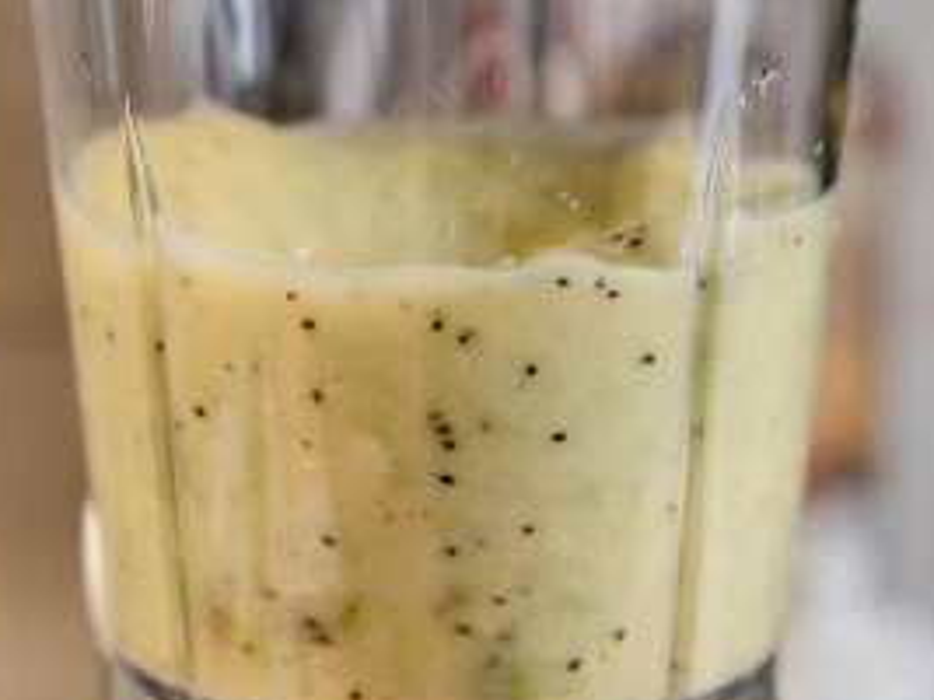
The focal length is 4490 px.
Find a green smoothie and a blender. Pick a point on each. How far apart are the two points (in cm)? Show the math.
Green smoothie: at (439, 418), depth ≈ 74.1 cm
Blender: at (470, 586), depth ≈ 75.3 cm
Offset across the image ≈ 2.8 cm
Depth offset = 75.3 − 74.1 = 1.2 cm
Distance = √(offset across the image² + depth offset²) = √(2.8² + 1.2²) = 3.0 cm
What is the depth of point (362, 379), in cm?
73.9
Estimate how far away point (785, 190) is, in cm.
77.8
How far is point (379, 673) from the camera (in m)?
0.76
